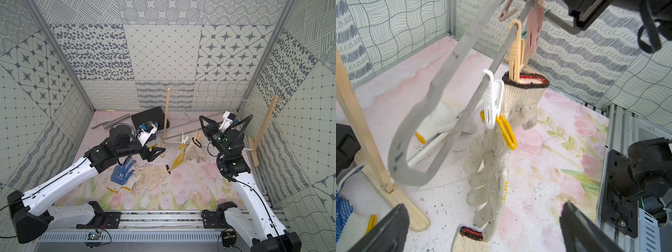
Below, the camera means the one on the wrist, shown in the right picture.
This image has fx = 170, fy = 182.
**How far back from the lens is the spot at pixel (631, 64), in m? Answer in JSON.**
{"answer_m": 0.571}

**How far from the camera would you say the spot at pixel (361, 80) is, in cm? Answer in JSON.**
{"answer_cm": 48.9}

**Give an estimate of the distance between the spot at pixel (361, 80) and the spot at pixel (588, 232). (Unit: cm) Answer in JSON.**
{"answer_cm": 66.2}

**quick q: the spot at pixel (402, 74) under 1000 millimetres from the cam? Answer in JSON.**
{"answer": true}

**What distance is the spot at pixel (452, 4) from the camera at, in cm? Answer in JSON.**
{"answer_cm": 68.0}

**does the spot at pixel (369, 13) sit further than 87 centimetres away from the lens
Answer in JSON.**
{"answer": false}

